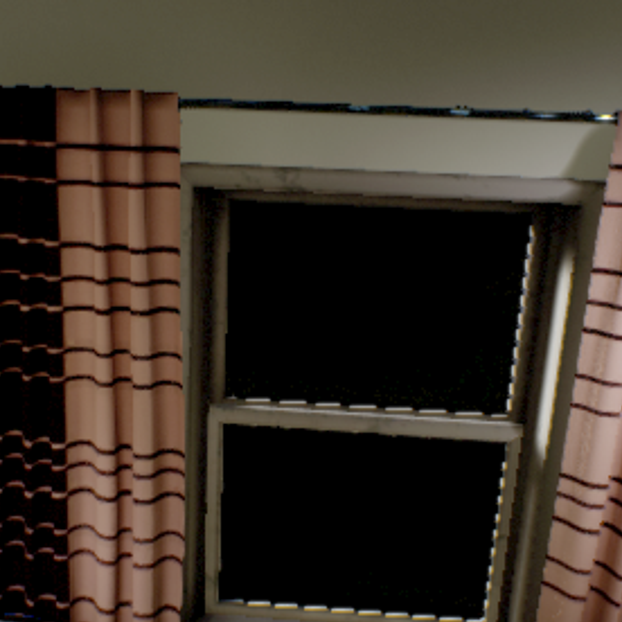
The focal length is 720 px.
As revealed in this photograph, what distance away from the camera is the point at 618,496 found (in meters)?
2.33

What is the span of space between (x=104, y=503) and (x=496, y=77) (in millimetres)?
1817

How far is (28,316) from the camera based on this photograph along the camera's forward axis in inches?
86.4

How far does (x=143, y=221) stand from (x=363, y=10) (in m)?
0.91

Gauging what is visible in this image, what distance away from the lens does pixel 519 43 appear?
7.19 ft

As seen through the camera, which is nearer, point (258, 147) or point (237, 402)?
point (258, 147)

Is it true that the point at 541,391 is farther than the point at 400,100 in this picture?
Yes

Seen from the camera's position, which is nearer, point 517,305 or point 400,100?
point 400,100

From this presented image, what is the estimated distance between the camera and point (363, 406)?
8.62 ft

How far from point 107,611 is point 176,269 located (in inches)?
47.4

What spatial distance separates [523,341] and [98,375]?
1.45 metres

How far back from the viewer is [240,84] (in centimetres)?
222

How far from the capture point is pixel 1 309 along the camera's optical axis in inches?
88.2

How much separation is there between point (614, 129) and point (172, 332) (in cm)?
148

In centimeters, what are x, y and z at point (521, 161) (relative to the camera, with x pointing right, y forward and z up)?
(63, 227, 46)

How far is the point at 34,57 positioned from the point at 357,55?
100cm

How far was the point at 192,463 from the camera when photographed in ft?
8.30

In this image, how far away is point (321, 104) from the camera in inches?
83.0

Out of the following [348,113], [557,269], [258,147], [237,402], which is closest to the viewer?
[348,113]

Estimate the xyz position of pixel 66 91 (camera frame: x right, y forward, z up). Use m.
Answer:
(-0.73, 2.09, 0.65)

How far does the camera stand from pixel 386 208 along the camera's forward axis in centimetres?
248

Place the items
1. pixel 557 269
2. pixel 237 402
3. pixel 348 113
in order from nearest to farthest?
1. pixel 348 113
2. pixel 557 269
3. pixel 237 402

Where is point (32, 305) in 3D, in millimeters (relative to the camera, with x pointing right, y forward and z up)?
(-882, 2212, 17)
